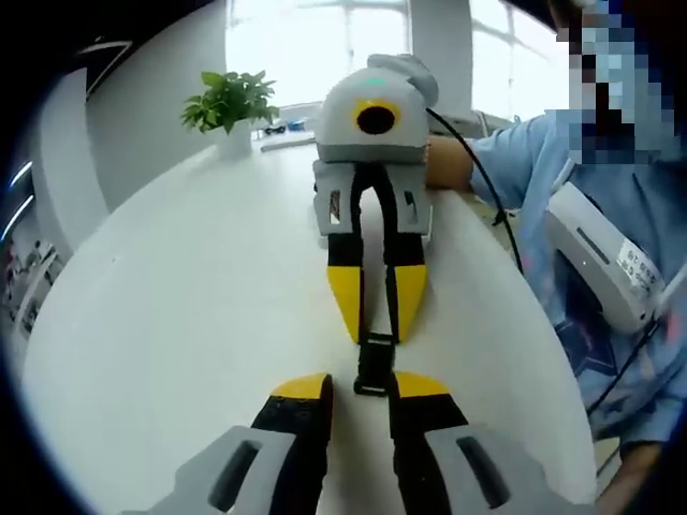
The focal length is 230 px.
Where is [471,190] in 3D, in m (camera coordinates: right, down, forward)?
(0.199, -0.134, 0.332)

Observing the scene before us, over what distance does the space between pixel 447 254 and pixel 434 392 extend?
0.516 feet

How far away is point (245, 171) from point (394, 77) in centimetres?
48.2

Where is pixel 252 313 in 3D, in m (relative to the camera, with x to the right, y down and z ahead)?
(-0.080, 0.035, 0.166)

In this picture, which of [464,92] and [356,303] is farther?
[464,92]

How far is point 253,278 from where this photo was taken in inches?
7.70

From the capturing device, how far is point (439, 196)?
31.1 cm

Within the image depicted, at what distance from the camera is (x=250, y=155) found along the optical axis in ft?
2.05

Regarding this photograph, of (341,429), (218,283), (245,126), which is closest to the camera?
(341,429)

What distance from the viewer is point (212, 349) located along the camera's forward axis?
140 mm

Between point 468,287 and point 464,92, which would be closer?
point 468,287

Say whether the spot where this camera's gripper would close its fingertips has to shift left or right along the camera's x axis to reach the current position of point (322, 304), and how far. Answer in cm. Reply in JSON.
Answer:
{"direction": "left", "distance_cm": 2.2}

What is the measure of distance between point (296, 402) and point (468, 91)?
8.654 feet

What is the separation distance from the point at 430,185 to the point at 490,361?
28.8 cm

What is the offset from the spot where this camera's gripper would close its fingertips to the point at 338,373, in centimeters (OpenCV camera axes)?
(-0.7, 1.4, 0.6)

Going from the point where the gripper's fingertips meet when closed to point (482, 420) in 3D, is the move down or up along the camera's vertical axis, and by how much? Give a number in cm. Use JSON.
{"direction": "down", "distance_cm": 4.0}

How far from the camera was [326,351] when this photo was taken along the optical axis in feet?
0.47

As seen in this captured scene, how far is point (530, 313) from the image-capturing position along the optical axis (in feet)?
0.49

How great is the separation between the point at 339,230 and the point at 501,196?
293mm

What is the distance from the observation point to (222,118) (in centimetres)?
51.9

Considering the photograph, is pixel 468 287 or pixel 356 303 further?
pixel 468 287

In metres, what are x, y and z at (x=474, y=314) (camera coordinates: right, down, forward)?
(0.094, 0.035, 0.156)

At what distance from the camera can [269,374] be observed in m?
0.13

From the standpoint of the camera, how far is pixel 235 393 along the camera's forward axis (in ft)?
0.38

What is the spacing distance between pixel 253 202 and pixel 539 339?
1.296 feet

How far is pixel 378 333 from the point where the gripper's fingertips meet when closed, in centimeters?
3.4

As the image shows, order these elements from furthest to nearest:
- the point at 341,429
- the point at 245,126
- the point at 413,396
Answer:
the point at 245,126, the point at 341,429, the point at 413,396
